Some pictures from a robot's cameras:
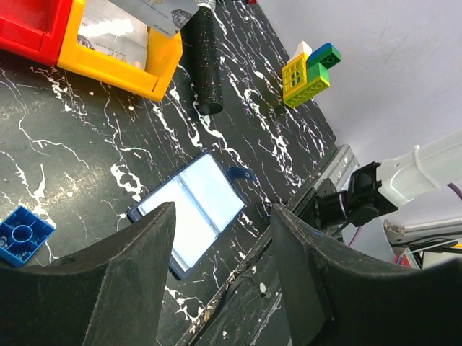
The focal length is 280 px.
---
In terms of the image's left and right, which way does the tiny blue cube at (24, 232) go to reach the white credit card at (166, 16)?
right
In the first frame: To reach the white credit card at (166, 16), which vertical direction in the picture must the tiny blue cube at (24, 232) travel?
up
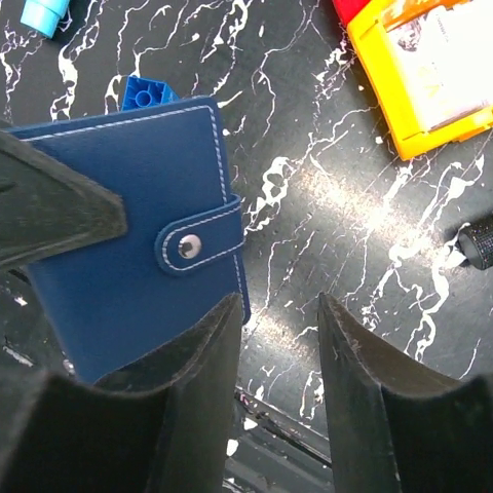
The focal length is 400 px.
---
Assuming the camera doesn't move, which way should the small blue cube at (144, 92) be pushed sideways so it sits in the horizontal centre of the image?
right
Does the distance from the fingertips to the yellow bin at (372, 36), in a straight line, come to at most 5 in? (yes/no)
no
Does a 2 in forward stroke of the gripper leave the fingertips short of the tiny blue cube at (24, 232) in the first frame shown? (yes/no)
no
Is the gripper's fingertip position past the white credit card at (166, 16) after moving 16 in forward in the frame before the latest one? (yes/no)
yes
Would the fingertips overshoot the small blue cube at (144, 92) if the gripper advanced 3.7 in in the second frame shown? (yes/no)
no
